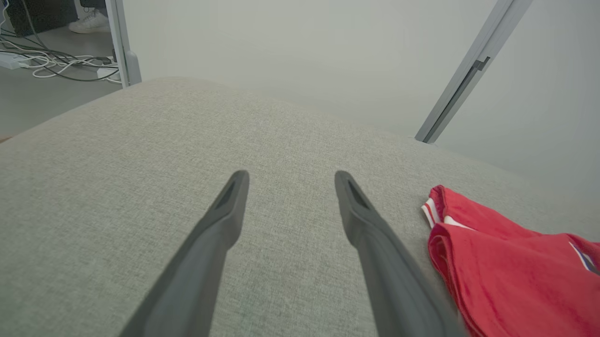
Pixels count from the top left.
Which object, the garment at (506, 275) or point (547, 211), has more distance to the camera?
point (547, 211)
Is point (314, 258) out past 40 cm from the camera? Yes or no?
no
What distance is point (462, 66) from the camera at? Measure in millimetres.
575 mm
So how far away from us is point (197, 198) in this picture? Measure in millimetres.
205 mm
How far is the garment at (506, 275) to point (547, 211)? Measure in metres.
0.241 m
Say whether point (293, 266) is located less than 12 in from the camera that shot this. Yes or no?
yes
